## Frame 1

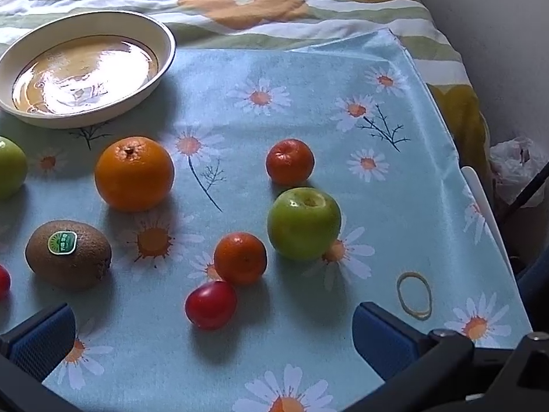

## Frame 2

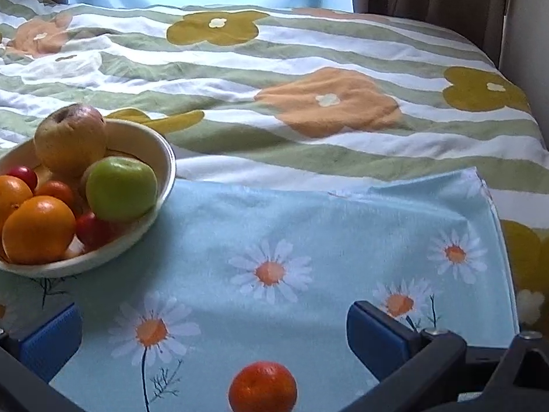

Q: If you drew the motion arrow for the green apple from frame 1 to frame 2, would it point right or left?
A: Left
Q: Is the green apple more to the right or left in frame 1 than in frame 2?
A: Right
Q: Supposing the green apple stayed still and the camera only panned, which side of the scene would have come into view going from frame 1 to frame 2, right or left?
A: Right
